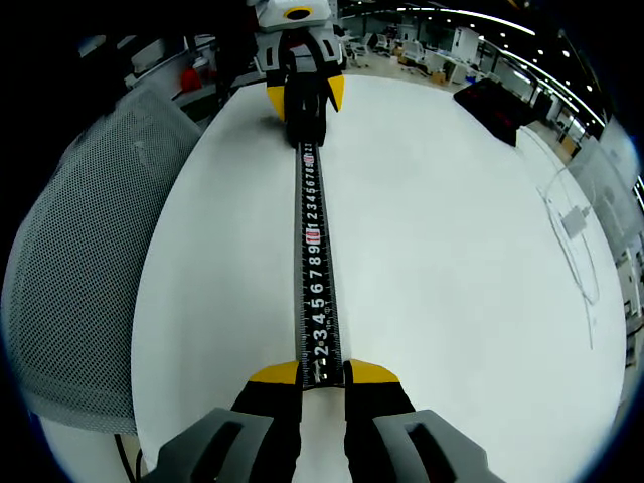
Distance of the case at [304, 113] from the lens in centimetres?
Roughly 19.9 cm

Distance of the blade at [312, 242] from the lens in centimetres?
Roughly 15.7 cm

Distance of the surface at [341, 144] from the lens in centimetres?
Roughly 23.1 cm

Distance of the surface at [495, 332] from the lens in centimetres?
Roughly 13.0 cm

Distance of the surface at [338, 95] from the lens in centimetres?
Roughly 20.6 cm

Distance of the surface at [401, 290] from the lens in centimetres?
Roughly 15.0 cm

